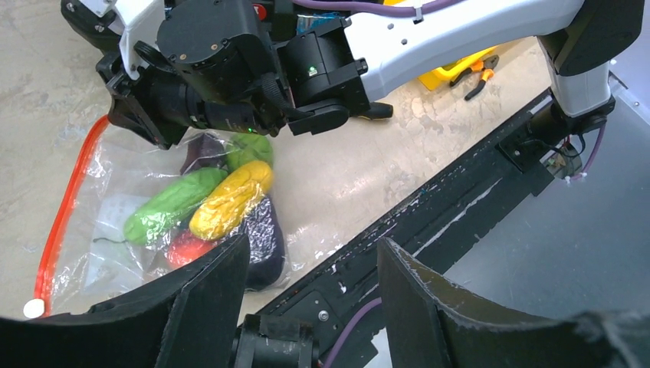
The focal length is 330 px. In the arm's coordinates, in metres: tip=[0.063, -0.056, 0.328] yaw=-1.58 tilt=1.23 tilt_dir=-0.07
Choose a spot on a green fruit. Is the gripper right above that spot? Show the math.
Green fruit: pixel (177, 201)
Going straight down, the gripper lands at: (281, 292)
Error right in the picture ≈ -0.129 m
Error up in the picture ≈ 0.094 m
Picture right, in the arm's axes = (cos(yaw), sin(yaw)) = (cos(-1.58), sin(-1.58)) = (-0.009, -1.000)
Picture up, in the arm's axes = (-sin(yaw), cos(yaw)) = (1.000, -0.009)
Move = error right × picture right + error up × picture up = -0.129 × (-0.009, -1.000) + 0.094 × (1.000, -0.009) = (0.095, 0.128) m
Target = tip + move = (0.063, -0.056) + (0.095, 0.128) = (0.158, 0.072) m
Distance to move = √(0.095² + 0.128²) = 0.159 m
Lined up (within 0.02 m)? 0.159 ≥ 0.02, so no
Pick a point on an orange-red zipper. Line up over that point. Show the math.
Orange-red zipper: pixel (55, 239)
Going straight down, the gripper lands at: (281, 292)
Error right in the picture ≈ -0.288 m
Error up in the picture ≈ 0.057 m
Picture right, in the arm's axes = (cos(yaw), sin(yaw)) = (cos(-1.58), sin(-1.58)) = (-0.009, -1.000)
Picture up, in the arm's axes = (-sin(yaw), cos(yaw)) = (1.000, -0.009)
Move = error right × picture right + error up × picture up = -0.288 × (-0.009, -1.000) + 0.057 × (1.000, -0.009) = (0.060, 0.287) m
Target = tip + move = (0.063, -0.056) + (0.060, 0.287) = (0.123, 0.231) m
Distance to move = √(0.060² + 0.287²) = 0.293 m
Lined up before the move (within 0.02 m)? 0.293 ≥ 0.02, so no
